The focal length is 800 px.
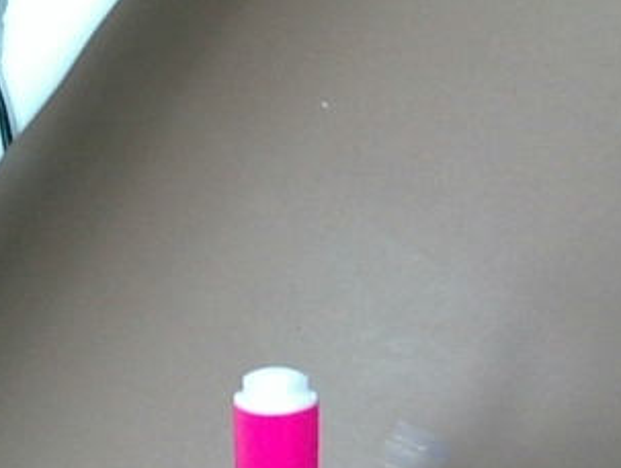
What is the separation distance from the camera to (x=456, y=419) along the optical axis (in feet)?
1.260

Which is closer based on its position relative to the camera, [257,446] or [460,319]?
[257,446]

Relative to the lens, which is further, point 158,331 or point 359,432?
point 158,331

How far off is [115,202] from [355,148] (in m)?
0.133

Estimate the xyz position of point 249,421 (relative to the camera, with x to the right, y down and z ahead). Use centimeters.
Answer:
(-1.0, 3.2, 13.3)

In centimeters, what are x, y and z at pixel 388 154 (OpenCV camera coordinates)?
(4.1, -4.0, 42.4)

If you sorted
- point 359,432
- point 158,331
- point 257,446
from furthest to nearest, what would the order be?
point 158,331, point 359,432, point 257,446

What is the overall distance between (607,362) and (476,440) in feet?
0.245

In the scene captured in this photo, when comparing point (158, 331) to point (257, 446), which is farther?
point (158, 331)

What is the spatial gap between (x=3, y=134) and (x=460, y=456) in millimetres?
305

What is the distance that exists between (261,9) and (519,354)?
235 millimetres

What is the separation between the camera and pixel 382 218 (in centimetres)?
41.6

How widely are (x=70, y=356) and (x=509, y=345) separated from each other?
0.750 ft

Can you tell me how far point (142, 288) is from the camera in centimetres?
42.5

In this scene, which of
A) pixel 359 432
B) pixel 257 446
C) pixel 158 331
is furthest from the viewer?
pixel 158 331

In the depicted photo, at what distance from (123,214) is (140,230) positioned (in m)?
0.014

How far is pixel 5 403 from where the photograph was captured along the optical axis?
0.419m

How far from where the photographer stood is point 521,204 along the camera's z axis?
408 mm

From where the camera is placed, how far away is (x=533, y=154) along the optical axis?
1.356ft

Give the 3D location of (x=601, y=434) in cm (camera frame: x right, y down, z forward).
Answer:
(14.1, 9.7, 37.3)

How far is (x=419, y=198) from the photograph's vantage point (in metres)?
0.416

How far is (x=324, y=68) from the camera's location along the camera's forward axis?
44.2 centimetres

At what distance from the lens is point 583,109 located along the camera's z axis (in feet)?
1.364
